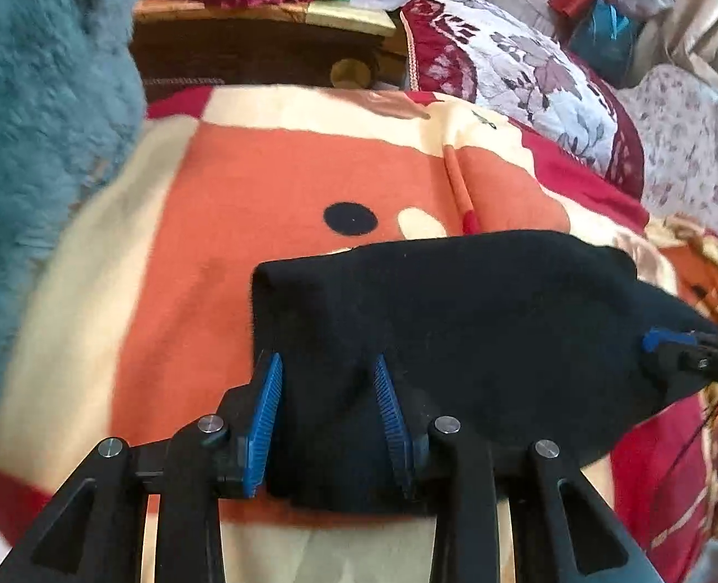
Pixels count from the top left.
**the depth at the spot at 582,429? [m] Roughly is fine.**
0.14

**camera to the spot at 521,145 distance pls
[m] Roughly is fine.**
0.31

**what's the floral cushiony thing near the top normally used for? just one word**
sleeping

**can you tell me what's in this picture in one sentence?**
a gripper with blue pads is over a piece of black fabric lying on a colorful orange, cream and red blanket, with another gripper at the right edge and a floral pillow behind.

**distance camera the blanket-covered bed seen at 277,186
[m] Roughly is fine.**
0.20

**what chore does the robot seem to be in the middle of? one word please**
folding

